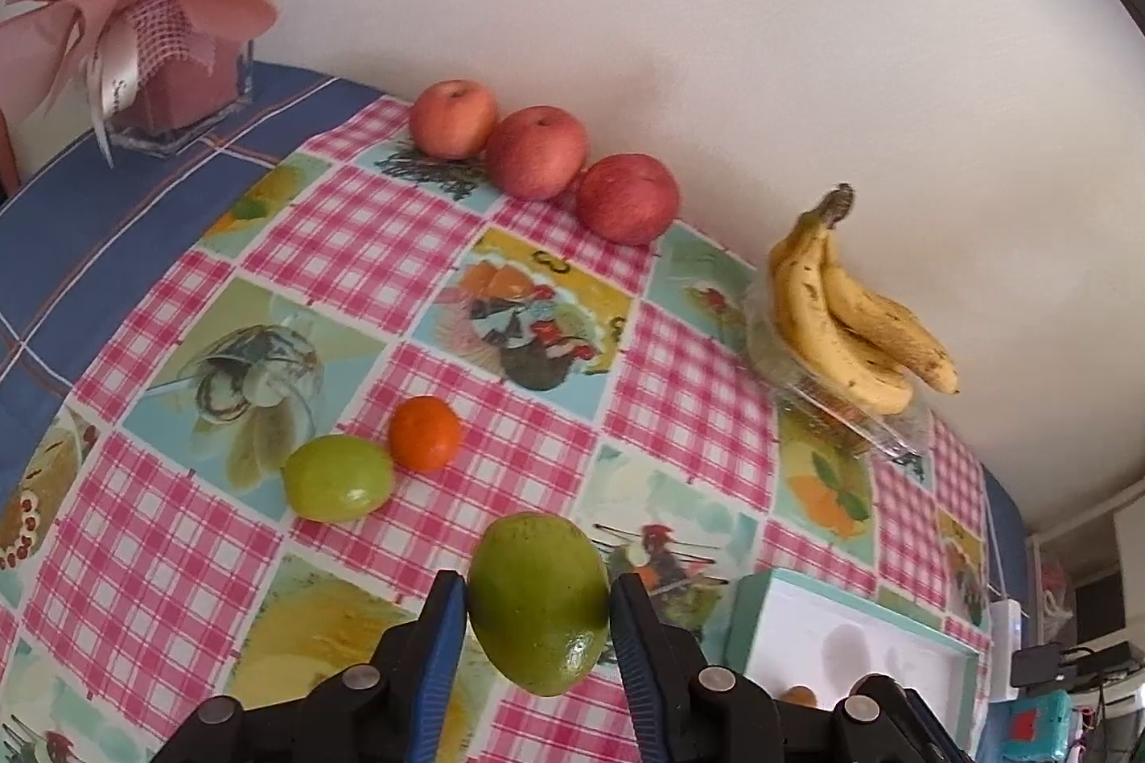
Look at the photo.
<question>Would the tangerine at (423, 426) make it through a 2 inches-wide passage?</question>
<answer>yep</answer>
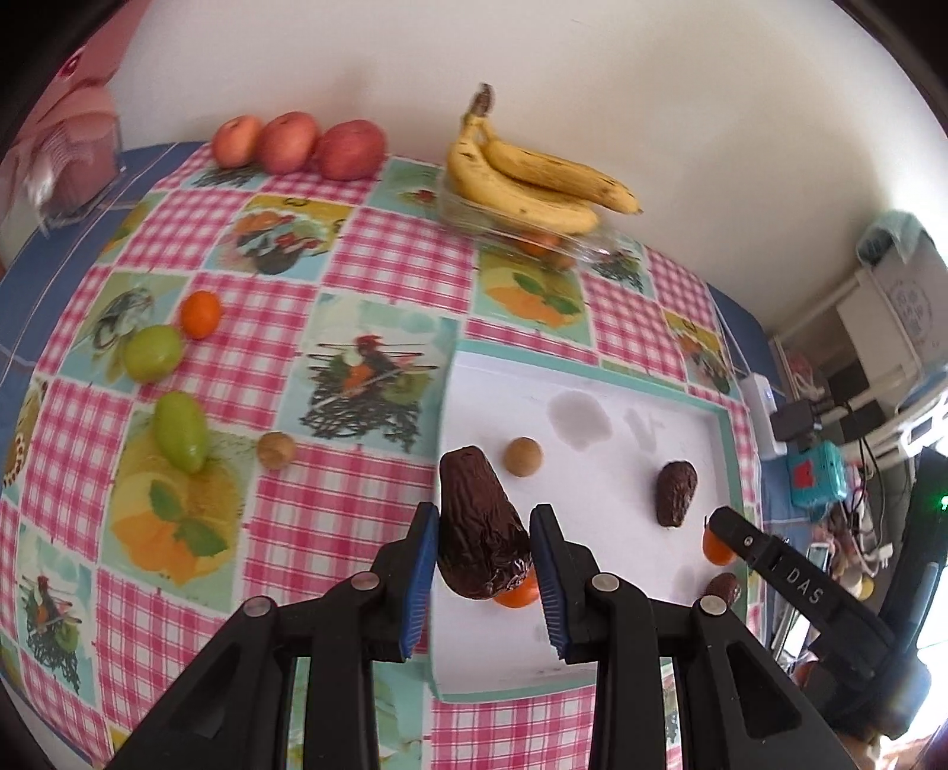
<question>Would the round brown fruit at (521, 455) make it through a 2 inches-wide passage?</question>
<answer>yep</answer>
